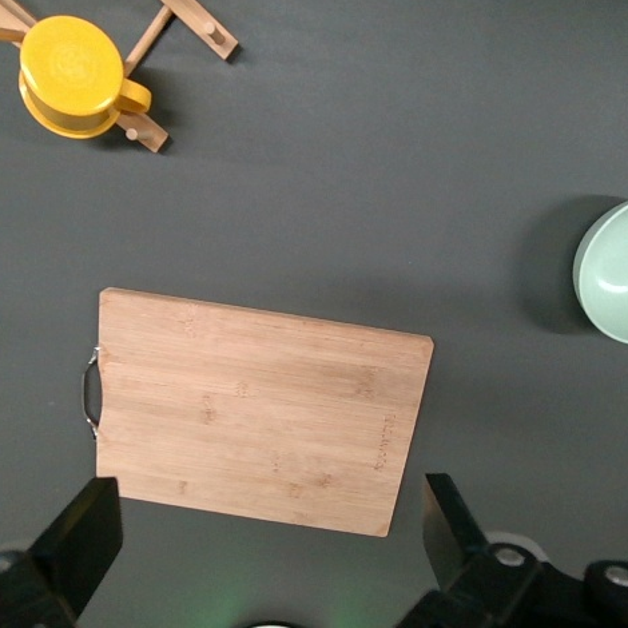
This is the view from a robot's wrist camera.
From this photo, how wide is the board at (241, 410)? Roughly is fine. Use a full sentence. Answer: The breadth of the board at (241, 410) is about 0.32 m.
